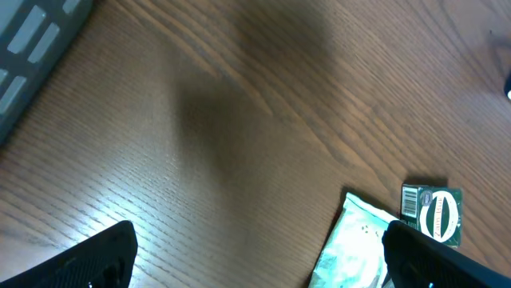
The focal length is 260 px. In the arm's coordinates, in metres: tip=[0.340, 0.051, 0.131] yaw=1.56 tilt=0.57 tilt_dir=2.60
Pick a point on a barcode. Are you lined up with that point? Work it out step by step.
Barcode: at (409, 205)
Going straight down, the gripper lands at: (207, 186)
Error right in the picture ≈ 0.214 m
Error up in the picture ≈ -0.026 m
Picture right, in the arm's axes = (cos(yaw), sin(yaw)) = (cos(1.56), sin(1.56)) = (0.011, 1.000)
Picture up, in the arm's axes = (-sin(yaw), cos(yaw)) = (-1.000, 0.011)
Move = error right * picture right + error up * picture up = 0.214 * (0.011, 1.000) + (-0.026) * (-1.000, 0.011) = (0.028, 0.214) m
Target = tip + move = (0.340, 0.051) + (0.028, 0.214) = (0.368, 0.265) m
Distance to move = sqrt(0.028^2 + 0.214^2) = 0.216 m
Lined up (within 0.02 m)? 0.216 >= 0.02, so no
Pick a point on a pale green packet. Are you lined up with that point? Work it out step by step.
Pale green packet: at (350, 265)
Going straight down, the gripper lands at: (207, 186)
Error right in the picture ≈ 0.129 m
Error up in the picture ≈ -0.074 m
Picture right, in the arm's axes = (cos(yaw), sin(yaw)) = (cos(1.56), sin(1.56)) = (0.011, 1.000)
Picture up, in the arm's axes = (-sin(yaw), cos(yaw)) = (-1.000, 0.011)
Move = error right * picture right + error up * picture up = 0.129 * (0.011, 1.000) + (-0.074) * (-1.000, 0.011) = (0.075, 0.128) m
Target = tip + move = (0.340, 0.051) + (0.075, 0.128) = (0.415, 0.179) m
Distance to move = sqrt(0.075^2 + 0.128^2) = 0.148 m
Lined up (within 0.02 m)? 0.148 >= 0.02, so no
